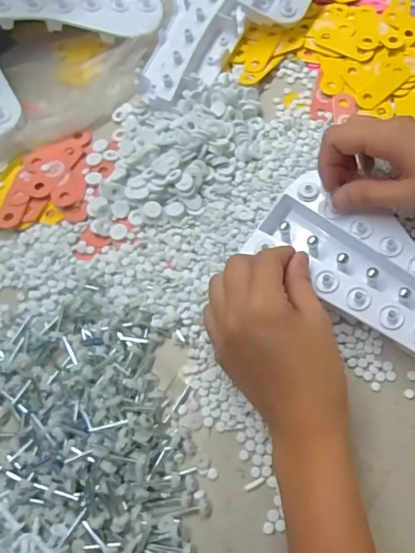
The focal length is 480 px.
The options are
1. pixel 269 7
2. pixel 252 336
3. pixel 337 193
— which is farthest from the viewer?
pixel 269 7

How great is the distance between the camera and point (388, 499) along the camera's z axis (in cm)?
32.1

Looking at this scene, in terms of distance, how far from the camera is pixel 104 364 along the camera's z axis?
0.39 metres

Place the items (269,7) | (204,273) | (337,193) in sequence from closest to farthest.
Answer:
(337,193), (204,273), (269,7)

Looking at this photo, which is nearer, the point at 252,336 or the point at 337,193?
the point at 252,336

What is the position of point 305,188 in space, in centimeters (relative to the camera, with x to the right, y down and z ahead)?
(8.4, -7.5, 38.7)

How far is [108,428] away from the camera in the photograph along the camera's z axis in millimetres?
363

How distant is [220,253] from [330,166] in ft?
0.40

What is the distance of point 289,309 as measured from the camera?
0.971 feet

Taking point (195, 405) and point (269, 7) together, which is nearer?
point (195, 405)

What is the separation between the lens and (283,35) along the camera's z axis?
49.3cm

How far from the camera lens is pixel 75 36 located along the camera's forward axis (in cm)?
53.1

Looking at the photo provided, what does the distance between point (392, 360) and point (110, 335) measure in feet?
0.73

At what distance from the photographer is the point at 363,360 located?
360 millimetres

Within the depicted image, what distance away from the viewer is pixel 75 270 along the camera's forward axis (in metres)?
0.43

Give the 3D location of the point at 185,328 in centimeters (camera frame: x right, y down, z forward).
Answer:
(-1.4, 4.1, 39.3)

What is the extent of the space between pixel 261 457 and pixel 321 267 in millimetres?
147

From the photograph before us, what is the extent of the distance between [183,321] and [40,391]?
121 mm

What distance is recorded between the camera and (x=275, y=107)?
468 mm

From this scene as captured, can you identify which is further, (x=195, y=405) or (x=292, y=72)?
(x=292, y=72)

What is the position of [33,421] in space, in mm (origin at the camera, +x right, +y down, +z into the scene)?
(-127, 109, 393)

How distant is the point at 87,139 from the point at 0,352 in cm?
21.6

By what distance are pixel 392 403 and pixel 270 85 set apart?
33.1 cm
